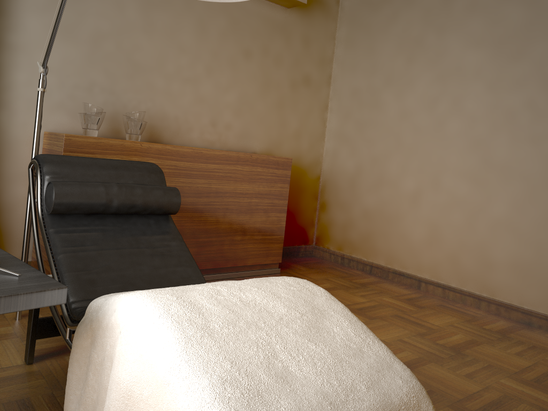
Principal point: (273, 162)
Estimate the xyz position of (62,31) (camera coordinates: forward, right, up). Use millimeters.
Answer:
(2921, -1308, 810)

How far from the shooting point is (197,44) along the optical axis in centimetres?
353

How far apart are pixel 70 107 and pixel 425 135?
2554 mm

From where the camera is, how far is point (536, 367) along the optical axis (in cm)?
231

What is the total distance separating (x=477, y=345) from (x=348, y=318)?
1.58 m

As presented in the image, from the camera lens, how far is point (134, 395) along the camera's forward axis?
3.49ft

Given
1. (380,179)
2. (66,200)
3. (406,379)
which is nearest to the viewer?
(406,379)

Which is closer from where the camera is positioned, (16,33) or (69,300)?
(69,300)

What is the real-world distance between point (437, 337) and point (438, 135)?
157 centimetres

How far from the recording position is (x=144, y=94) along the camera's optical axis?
130 inches

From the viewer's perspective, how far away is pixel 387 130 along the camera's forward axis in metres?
3.94

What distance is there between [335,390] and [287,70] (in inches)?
131

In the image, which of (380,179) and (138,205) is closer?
(138,205)

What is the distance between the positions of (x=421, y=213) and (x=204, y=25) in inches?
86.0

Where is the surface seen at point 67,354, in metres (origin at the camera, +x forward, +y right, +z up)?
(1.93, -0.84, -0.78)

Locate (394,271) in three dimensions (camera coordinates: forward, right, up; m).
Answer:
(3.78, 0.96, -0.87)

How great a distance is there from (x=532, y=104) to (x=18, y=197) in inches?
129

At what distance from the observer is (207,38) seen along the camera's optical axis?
3.58 m

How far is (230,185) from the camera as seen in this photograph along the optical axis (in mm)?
3281

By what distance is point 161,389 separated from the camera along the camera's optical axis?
100 centimetres

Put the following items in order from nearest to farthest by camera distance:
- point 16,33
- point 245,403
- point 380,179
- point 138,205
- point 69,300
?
point 245,403 → point 69,300 → point 138,205 → point 16,33 → point 380,179

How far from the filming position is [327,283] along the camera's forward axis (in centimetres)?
349

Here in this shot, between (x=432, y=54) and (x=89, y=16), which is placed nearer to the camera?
(x=89, y=16)
